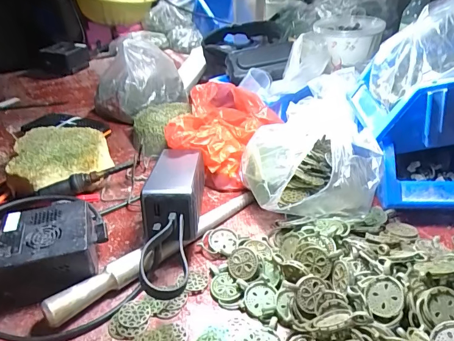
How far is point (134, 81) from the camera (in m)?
0.539
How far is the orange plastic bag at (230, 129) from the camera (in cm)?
48.1
